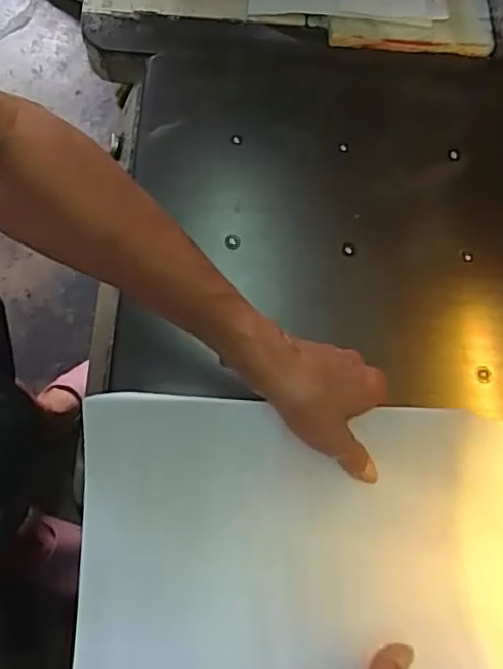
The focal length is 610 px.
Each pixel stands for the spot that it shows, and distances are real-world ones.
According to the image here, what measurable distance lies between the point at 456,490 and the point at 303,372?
0.527ft

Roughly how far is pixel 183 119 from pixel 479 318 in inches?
14.10

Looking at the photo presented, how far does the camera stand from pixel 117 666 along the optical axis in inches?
18.15

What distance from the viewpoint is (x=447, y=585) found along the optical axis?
48.3 cm

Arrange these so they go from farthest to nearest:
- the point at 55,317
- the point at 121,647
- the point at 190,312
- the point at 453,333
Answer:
the point at 55,317
the point at 453,333
the point at 121,647
the point at 190,312

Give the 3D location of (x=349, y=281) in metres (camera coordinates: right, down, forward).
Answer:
(0.094, -0.056, 0.593)

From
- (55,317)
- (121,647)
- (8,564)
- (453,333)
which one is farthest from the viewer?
(55,317)

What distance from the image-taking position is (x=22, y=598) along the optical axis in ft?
4.227

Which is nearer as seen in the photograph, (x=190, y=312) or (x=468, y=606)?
(x=190, y=312)

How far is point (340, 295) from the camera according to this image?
0.587 meters

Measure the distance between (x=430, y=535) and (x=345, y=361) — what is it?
0.460 feet

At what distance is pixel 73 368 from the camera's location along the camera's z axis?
4.614 feet

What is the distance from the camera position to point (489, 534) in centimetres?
49.4

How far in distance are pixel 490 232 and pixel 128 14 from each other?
466 mm

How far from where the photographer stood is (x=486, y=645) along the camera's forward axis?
1.557 ft

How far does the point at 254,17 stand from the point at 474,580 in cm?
58.2

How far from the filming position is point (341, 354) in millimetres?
463

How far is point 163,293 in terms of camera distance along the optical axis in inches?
15.42

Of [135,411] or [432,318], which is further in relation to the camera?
[432,318]

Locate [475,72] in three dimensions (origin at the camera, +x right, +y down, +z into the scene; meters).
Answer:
(0.258, -0.303, 0.659)

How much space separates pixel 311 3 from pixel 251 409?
467 millimetres

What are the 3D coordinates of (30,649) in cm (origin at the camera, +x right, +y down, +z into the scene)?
(-42.6, 57.4, 129.2)

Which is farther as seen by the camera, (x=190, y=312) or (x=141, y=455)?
(x=141, y=455)
